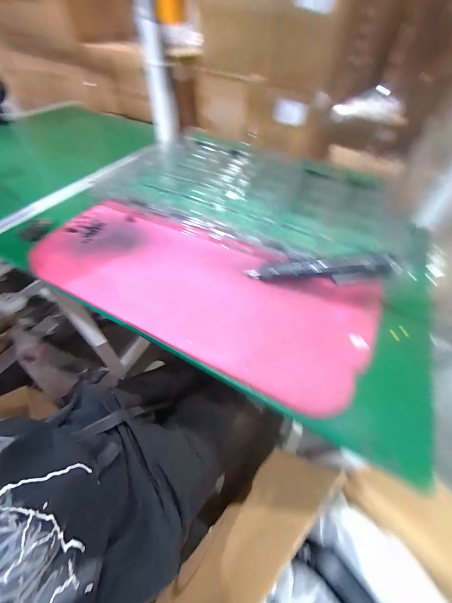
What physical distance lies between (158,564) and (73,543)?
146mm

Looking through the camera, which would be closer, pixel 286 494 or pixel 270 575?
pixel 270 575

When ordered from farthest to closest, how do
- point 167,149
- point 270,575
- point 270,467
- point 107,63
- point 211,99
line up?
point 107,63, point 211,99, point 167,149, point 270,467, point 270,575

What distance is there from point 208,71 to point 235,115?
0.628 feet

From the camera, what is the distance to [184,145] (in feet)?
2.314

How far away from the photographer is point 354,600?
0.416 metres

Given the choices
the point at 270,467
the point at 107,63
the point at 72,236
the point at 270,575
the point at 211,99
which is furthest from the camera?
the point at 107,63

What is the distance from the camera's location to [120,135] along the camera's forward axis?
92.5 centimetres

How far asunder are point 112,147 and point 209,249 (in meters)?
0.709

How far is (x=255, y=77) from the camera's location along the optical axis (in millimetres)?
991

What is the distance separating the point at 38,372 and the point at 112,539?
2.421ft

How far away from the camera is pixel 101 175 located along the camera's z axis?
0.639 m

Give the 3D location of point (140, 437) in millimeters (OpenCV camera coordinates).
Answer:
(-154, 244, 433)

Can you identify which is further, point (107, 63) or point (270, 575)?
point (107, 63)

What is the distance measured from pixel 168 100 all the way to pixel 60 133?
501mm

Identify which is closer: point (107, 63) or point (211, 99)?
point (211, 99)

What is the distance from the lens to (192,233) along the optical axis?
0.505m

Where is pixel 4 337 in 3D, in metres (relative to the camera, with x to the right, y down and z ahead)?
(-0.913, 0.149, 0.991)

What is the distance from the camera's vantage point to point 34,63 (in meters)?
1.374

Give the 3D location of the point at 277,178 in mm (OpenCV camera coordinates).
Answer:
(134, -321, 631)

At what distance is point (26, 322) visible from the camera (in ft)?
4.214

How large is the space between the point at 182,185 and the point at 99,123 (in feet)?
2.368

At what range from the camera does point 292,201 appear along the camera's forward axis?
1.813 ft
